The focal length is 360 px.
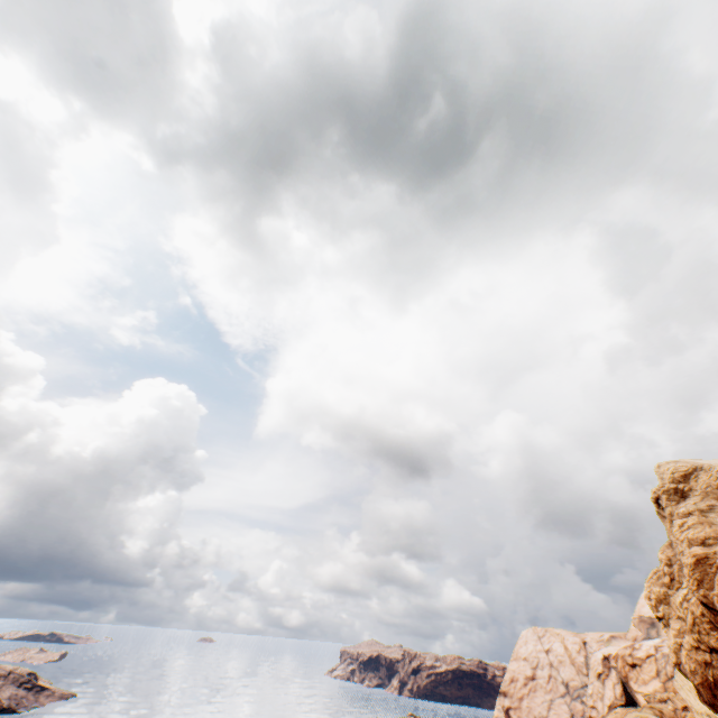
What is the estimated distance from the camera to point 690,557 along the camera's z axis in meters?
26.9

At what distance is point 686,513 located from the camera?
116ft

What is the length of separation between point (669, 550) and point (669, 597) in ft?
13.7

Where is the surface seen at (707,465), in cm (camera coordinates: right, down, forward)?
(3614, 1100, 3725)

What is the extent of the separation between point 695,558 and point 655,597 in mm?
8145

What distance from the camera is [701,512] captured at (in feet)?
113

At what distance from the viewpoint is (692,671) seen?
2620cm

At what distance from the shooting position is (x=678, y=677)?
66312 mm

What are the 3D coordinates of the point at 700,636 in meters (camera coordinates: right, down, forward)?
(24.68, 20.06, 25.94)

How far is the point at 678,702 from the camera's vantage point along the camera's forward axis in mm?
68625

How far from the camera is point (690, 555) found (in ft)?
88.4

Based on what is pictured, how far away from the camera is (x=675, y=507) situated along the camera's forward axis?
37.0m

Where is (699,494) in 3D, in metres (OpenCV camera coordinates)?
(33.94, 13.47, 35.78)

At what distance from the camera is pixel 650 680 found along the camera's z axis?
258 ft
